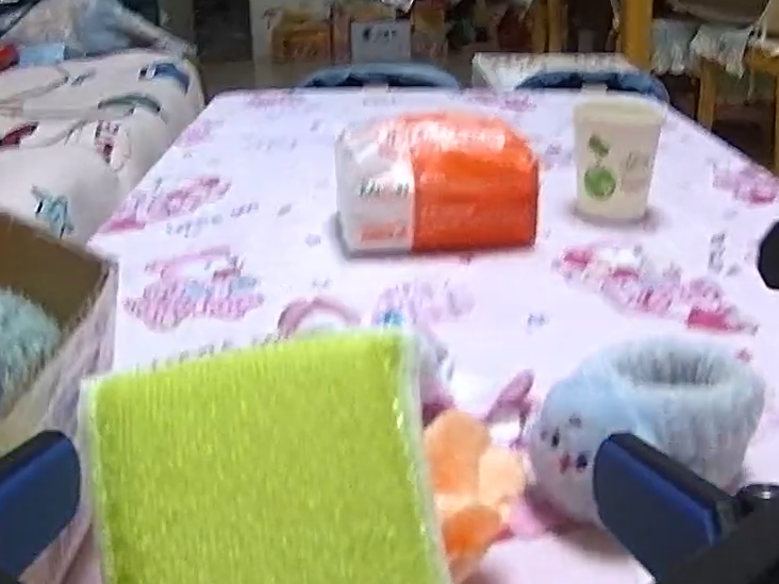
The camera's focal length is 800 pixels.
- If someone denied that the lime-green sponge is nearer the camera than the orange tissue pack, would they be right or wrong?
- Wrong.
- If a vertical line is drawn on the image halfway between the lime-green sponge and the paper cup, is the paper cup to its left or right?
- Right.
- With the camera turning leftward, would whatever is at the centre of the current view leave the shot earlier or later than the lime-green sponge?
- Earlier.
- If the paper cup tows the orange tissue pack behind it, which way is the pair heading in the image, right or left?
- Right.
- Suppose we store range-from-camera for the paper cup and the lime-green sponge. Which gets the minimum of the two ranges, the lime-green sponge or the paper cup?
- The lime-green sponge.
